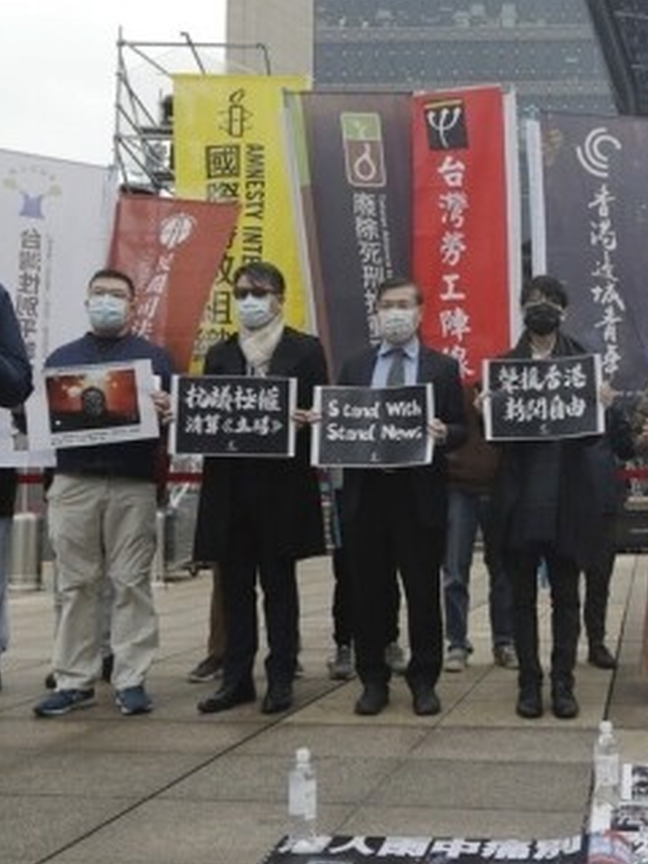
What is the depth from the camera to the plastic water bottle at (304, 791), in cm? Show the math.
Edge pixels: (302, 747), (302, 848)
Real span parallel to the image plane ~ 29.9 cm
Apparent span = 848 - 747 = 101 px
Focal length ~ 1060 px
Depth = focal length * real span / apparent span = 1060 * 29.9 / 101 = 313.8 cm
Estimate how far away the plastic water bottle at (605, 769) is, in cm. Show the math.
Edge pixels: (608, 720), (603, 832)
Real span parallel to the image plane ~ 35.4 cm
Apparent span = sqrt((608 - 603)**2 + (832 - 720)**2) = 112 px
Depth = focal length * real span / apparent span = 1060 * 35.4 / 112 = 335.0 cm
